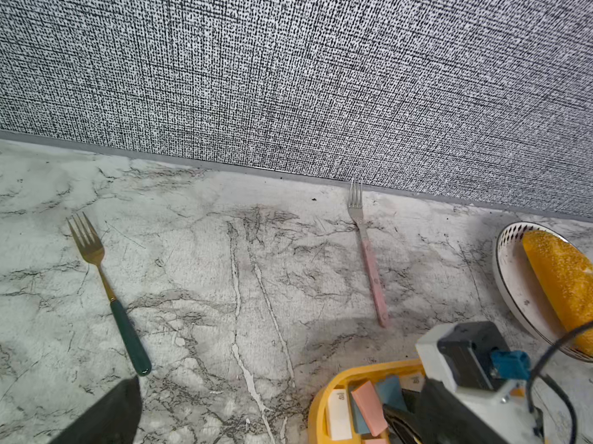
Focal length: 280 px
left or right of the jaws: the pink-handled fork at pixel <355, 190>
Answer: Right.
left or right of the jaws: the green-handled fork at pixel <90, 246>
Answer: Left.
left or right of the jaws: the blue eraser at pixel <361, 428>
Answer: Right.
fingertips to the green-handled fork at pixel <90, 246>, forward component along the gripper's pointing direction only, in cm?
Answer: 22.4 cm.
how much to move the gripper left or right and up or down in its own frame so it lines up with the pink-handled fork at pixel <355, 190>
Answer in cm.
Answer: Right 13.4 cm, down 6.5 cm.
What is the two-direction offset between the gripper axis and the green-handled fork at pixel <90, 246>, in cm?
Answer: Left 21.2 cm, down 7.6 cm.
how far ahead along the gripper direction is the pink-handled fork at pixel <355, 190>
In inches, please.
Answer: 14.7 in.
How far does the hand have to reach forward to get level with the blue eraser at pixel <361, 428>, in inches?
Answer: 4.4 in.
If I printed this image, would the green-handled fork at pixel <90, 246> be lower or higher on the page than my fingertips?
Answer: Higher.
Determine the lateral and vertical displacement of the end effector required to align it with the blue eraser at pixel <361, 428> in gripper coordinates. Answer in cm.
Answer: Right 9.1 cm, down 21.5 cm.
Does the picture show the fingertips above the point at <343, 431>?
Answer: Yes.
